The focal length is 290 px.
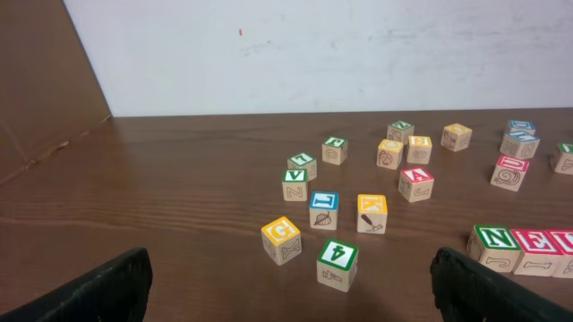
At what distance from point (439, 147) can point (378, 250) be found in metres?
0.246

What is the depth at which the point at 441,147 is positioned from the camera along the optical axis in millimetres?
459

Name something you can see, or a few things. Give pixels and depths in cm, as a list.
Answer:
- green-framed cube (337,263): 25.4 cm
- white wall (312,54): 56.4 cm

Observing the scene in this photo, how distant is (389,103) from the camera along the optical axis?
59.1cm

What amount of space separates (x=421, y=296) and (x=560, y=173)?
29.0 cm

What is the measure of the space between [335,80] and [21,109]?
1.889 ft

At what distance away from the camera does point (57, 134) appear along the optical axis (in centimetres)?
57.3

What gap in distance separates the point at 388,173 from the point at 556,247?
195 mm

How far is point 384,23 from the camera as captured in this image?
1.700ft

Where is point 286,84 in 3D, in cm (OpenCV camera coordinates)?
(-0.4, -15.9, 60.2)

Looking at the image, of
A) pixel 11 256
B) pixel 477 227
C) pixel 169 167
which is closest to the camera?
pixel 477 227

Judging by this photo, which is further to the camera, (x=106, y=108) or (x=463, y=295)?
(x=106, y=108)

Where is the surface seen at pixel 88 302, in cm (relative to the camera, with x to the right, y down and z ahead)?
(-4.7, 3.3, 6.7)

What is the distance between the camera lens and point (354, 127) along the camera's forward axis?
54.3 cm

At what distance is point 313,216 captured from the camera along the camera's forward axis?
1.064ft

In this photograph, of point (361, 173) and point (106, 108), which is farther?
point (106, 108)

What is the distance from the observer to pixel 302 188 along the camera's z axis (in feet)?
1.192

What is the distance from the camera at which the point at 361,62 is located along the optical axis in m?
0.558
